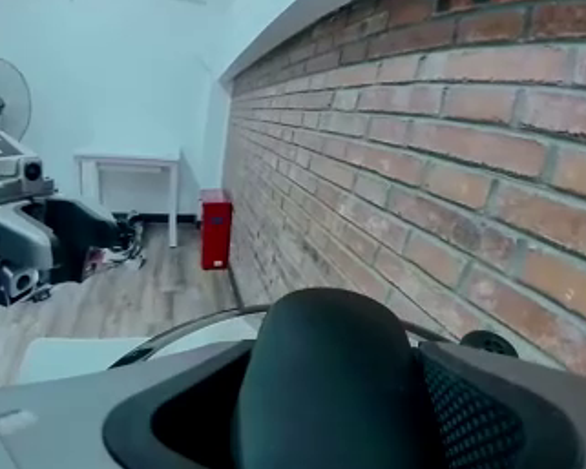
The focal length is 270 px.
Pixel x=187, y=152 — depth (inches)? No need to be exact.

97 inches

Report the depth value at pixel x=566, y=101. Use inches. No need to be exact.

7 inches

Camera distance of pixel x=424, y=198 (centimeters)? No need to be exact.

39 centimeters

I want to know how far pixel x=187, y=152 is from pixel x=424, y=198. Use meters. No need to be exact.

2.50 meters

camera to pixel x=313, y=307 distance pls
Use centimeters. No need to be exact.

10 centimeters

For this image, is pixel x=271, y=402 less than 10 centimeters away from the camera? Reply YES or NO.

YES

